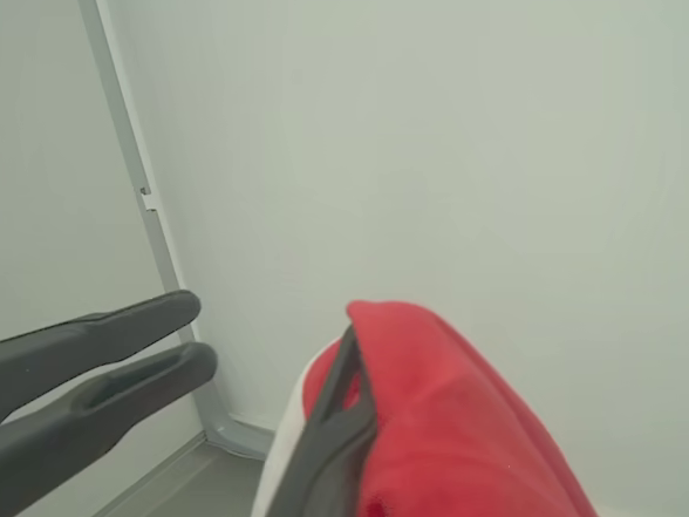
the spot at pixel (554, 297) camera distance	62.8cm
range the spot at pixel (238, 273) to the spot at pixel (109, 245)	19.0cm
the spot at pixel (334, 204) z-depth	75.8cm
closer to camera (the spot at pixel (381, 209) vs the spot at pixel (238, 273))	The spot at pixel (381, 209)
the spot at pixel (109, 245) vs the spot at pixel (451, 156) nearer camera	The spot at pixel (451, 156)
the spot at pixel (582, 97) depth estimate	54.3cm
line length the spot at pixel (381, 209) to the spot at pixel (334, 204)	7.1cm
